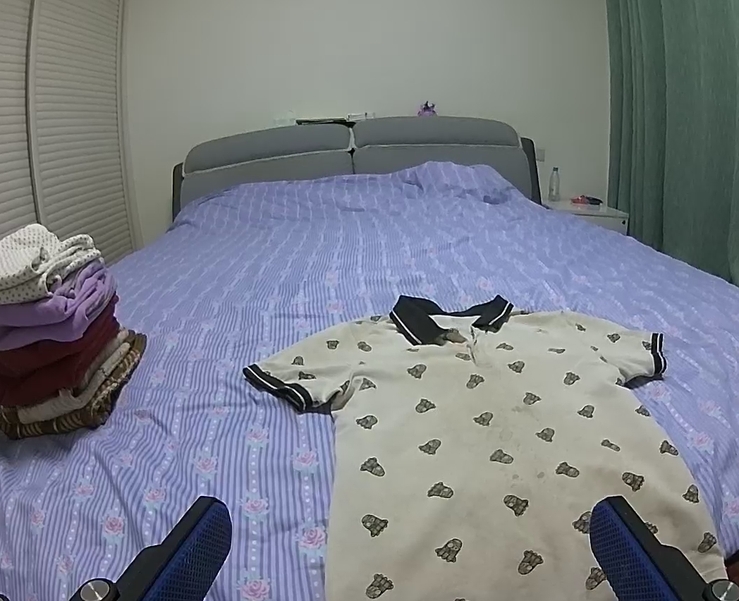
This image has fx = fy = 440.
Find the distance between the spot at column 723, row 140 and the camera. Report lengths in meters. Answer: 1.28 m
Find the distance between the bed near column 345, row 264 and the camera. Report lengths in meters. Answer: 0.86 m
Find the distance between the spot at column 599, row 136 and the camera. Report lengths in meters. Answer: 2.28 m
Find the distance between the spot at column 395, row 160 and the camera. Report lengths in meters. Answer: 2.08 m
